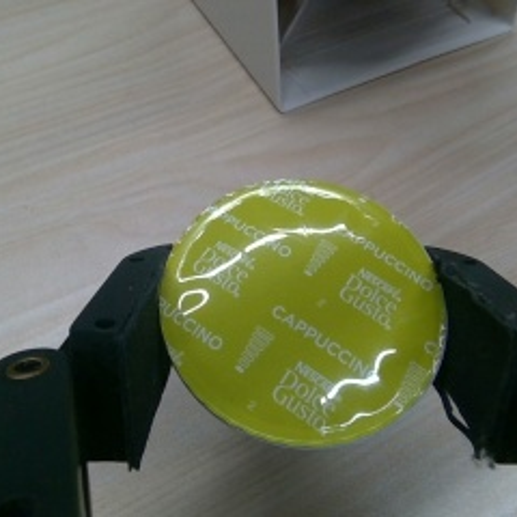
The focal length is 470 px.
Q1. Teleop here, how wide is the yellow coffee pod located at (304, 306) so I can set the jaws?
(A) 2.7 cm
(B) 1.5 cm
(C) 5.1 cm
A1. C

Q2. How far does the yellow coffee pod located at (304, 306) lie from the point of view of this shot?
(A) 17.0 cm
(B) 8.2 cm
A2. B

